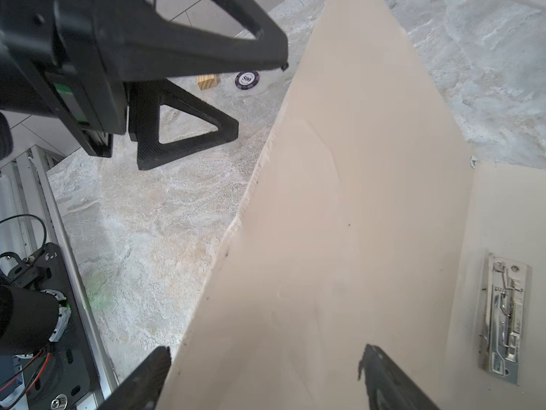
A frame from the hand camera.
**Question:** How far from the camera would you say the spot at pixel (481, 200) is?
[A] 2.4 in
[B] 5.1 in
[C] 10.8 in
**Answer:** [C] 10.8 in

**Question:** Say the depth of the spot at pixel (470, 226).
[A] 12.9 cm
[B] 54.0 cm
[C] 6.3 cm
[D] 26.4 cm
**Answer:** [D] 26.4 cm

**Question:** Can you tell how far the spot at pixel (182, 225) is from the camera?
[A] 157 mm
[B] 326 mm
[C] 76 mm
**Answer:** [B] 326 mm

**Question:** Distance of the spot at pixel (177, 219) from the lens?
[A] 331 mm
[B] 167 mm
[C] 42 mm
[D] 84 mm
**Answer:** [A] 331 mm

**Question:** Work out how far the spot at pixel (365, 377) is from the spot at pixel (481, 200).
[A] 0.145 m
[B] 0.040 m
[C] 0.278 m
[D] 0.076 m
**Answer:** [C] 0.278 m

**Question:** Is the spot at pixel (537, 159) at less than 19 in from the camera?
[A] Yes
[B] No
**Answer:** [A] Yes

